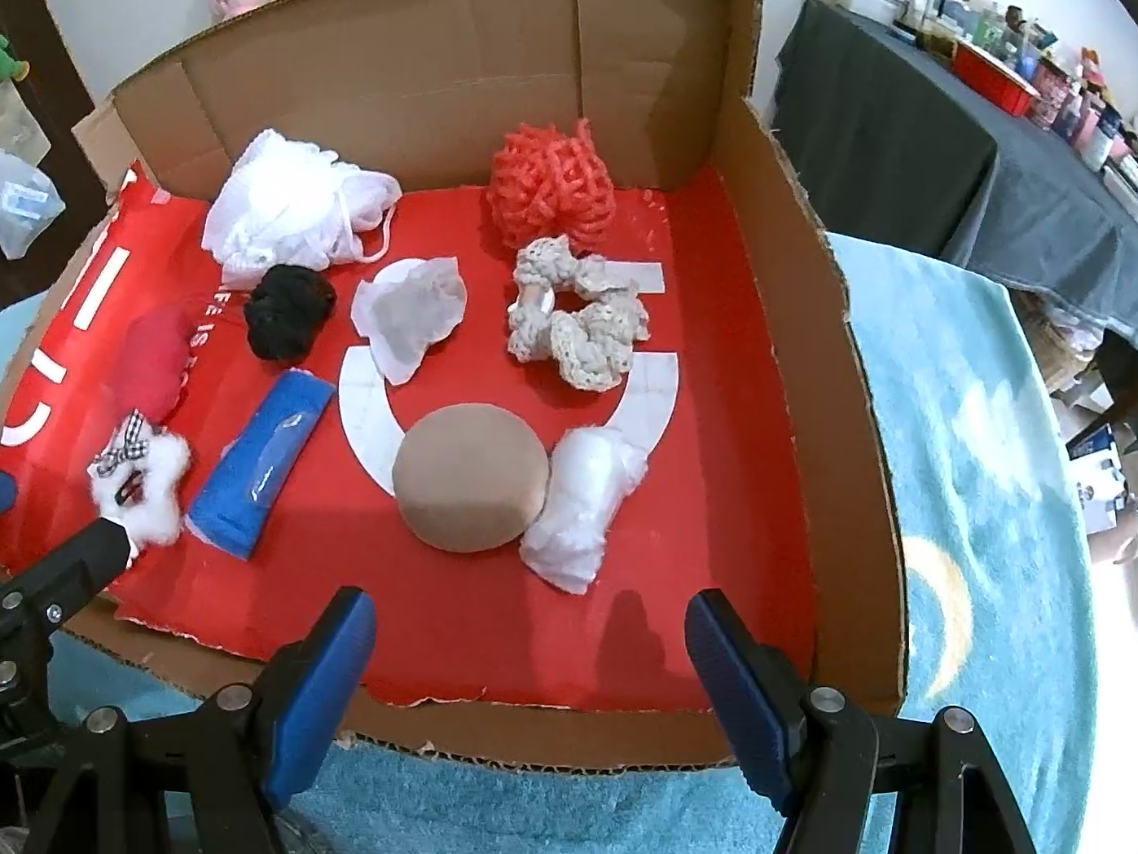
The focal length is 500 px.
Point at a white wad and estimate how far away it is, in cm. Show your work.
Location: (582, 506)
Endpoints: (544, 579), (613, 430)
Apparent size = √((613 - 544)² + (579 - 430)²) = 164 px
True size ≈ 5.1 cm
Distance from the camera = focal length × true size / apparent size = 500 × 5.1 / 164 = 15.5 cm
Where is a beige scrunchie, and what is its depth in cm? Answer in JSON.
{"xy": [582, 322], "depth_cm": 17.2}
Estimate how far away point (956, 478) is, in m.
0.162
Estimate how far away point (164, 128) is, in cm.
19.4
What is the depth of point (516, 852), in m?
0.123
